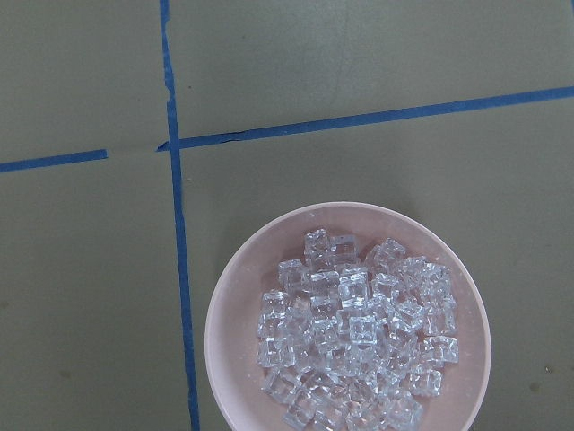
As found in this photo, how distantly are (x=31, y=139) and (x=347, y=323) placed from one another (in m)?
0.38

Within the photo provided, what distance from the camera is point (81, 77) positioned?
442 millimetres

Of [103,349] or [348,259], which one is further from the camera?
[103,349]

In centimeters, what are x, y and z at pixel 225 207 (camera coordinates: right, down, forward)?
(-6.3, -0.6, 41.6)

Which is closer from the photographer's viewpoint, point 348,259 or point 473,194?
point 348,259

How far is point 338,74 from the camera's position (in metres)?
0.41

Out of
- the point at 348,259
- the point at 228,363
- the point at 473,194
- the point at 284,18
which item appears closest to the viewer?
the point at 228,363

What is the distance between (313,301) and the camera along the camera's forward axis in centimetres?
35.8

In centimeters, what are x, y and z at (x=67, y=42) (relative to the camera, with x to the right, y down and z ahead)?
(-23.8, -18.5, 44.7)

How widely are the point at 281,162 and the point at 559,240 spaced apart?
271 millimetres

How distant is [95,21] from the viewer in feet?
1.46

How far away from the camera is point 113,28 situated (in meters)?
0.44

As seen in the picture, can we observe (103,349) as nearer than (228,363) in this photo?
No

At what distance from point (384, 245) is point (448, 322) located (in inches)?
3.10

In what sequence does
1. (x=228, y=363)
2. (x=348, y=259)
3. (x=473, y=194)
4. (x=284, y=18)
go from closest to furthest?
(x=228, y=363) < (x=348, y=259) < (x=473, y=194) < (x=284, y=18)

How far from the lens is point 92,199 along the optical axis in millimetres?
431

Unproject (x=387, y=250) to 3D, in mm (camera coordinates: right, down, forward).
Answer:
(85, 31, 352)

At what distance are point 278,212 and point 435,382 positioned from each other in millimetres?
203

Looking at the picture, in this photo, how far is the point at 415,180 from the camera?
400 mm

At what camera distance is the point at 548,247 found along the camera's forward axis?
38.4 cm

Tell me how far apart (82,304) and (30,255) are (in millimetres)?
79

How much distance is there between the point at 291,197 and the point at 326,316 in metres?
0.12

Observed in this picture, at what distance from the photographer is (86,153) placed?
43.5 centimetres
